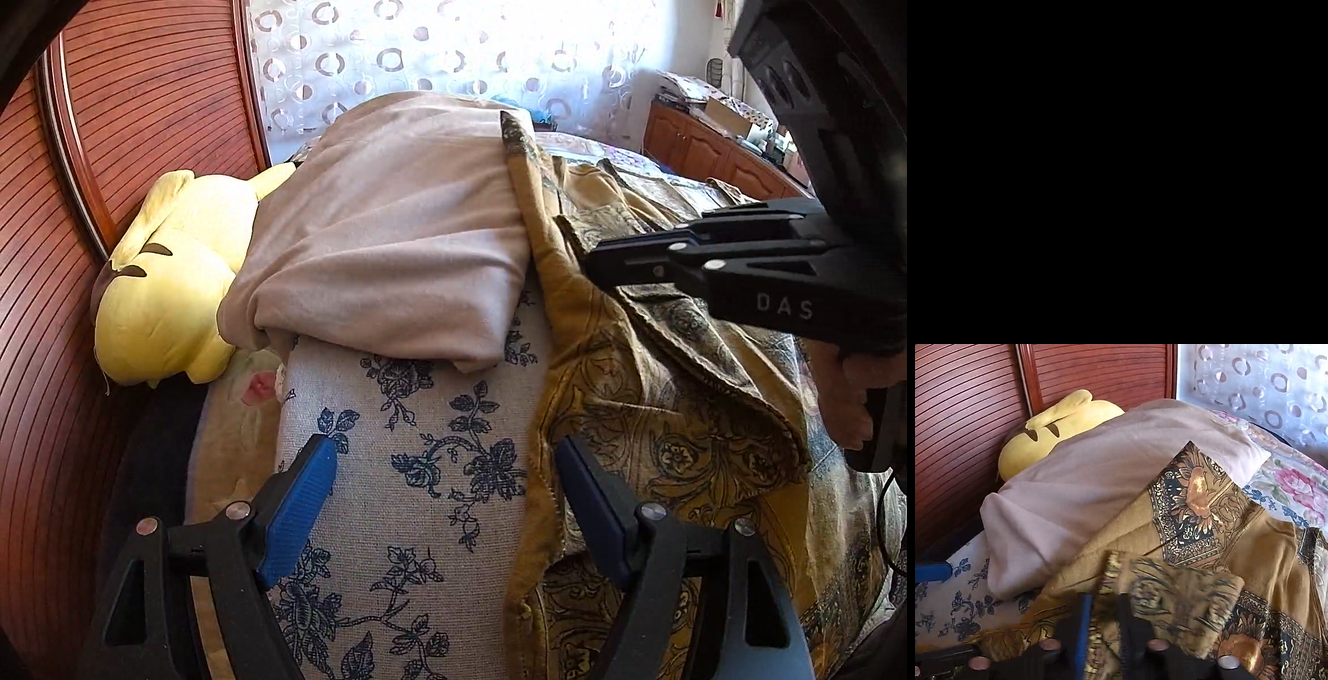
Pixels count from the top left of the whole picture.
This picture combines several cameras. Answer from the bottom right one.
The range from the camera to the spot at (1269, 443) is 91.0 centimetres.
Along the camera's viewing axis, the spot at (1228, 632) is 13.2 centimetres out.
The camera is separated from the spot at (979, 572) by 17.3 centimetres.
